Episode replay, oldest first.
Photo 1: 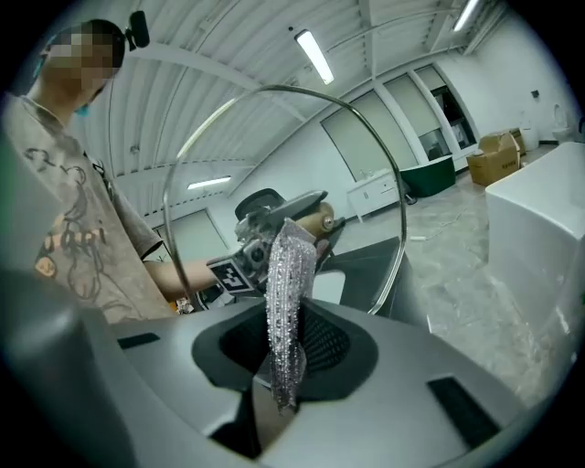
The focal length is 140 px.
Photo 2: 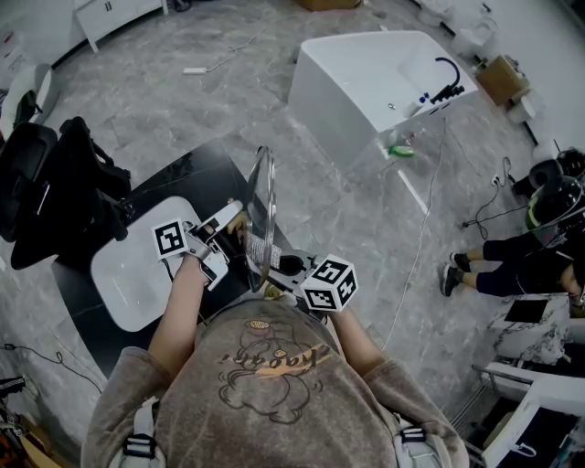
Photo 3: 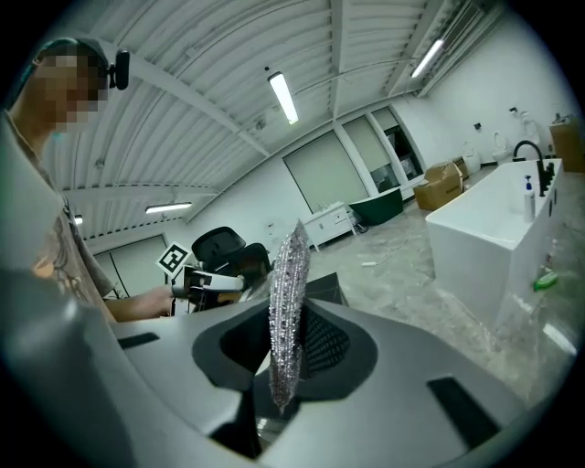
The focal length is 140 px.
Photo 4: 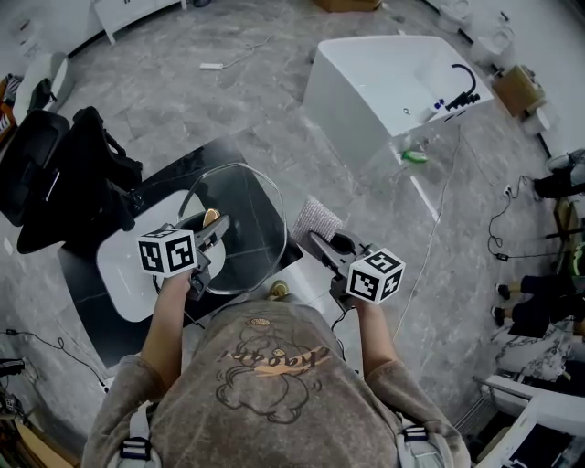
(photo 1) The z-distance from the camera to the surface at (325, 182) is 10.6 ft.
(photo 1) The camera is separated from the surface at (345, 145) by 9.1 ft.
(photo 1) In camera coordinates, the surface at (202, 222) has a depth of 13.4 ft.
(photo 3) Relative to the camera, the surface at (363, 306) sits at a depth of 3.6 ft.
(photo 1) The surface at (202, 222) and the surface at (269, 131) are 11.3 ft apart.
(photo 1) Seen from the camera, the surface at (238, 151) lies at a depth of 9.5 ft.
